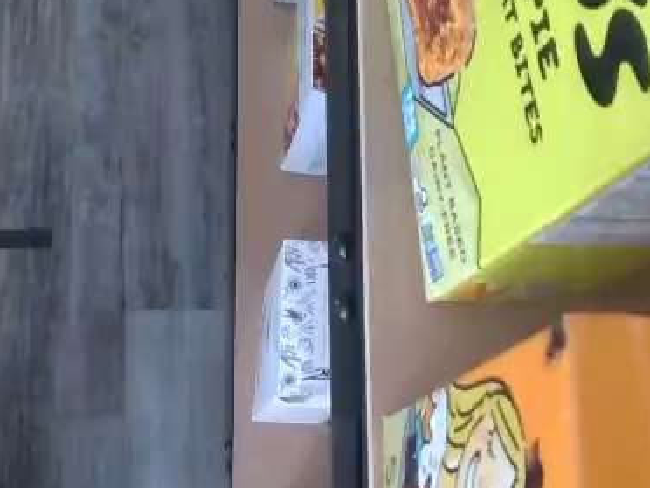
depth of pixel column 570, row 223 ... 9.1 inches
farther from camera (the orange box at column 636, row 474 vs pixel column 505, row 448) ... Pixel column 505, row 448
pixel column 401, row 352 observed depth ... 12.2 inches
